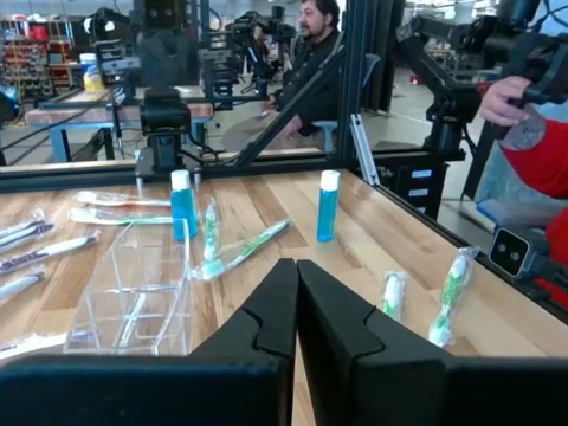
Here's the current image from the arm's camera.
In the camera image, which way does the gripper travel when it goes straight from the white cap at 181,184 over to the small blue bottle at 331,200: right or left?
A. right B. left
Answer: A
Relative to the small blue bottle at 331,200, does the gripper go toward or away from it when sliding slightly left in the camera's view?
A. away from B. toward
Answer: A
